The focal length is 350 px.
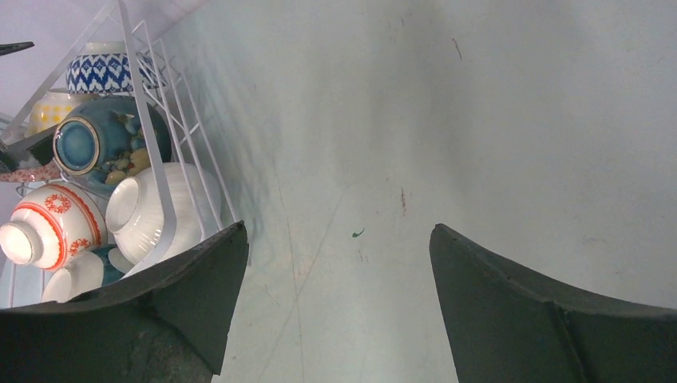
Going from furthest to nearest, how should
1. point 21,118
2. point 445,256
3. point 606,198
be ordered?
1. point 21,118
2. point 606,198
3. point 445,256

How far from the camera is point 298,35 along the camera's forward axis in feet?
1.344

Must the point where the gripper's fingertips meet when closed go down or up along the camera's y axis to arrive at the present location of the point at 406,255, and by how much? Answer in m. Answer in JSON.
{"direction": "down", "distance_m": 0.032}

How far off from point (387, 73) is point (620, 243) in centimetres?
22.4

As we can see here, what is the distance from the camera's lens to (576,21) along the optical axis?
9.81 inches

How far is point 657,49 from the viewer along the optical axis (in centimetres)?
21.8

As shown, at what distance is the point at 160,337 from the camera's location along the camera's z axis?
0.077 metres

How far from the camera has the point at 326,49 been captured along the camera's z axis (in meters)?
0.377

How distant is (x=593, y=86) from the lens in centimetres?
23.0

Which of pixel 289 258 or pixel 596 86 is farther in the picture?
pixel 289 258

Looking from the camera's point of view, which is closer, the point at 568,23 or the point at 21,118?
the point at 568,23

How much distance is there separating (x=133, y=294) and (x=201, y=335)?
32 mm

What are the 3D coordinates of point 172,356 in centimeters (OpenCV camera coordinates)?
(-4.1, 4.0, 8.2)

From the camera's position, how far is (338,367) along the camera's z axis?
261mm

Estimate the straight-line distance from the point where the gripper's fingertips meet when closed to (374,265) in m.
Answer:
0.131

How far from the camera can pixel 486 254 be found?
10.6 centimetres

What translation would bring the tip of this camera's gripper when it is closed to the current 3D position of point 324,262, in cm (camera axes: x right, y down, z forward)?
(-1.3, 4.4, 14.6)

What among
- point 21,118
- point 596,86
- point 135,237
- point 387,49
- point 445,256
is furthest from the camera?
point 21,118

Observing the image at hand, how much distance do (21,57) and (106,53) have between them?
14.27 inches

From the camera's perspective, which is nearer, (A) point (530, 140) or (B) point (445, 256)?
(B) point (445, 256)

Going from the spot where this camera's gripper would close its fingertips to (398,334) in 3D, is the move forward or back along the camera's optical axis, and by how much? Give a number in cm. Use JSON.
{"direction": "forward", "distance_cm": 9.6}

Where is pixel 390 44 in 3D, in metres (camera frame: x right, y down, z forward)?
(0.048, -0.143, 0.333)

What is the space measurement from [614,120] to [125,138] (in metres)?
0.431

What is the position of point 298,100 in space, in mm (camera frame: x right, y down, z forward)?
(-47, -100, 376)

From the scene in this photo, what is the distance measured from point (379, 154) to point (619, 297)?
18.9 cm

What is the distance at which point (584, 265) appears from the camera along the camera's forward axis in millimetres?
203

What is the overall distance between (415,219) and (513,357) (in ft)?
0.621
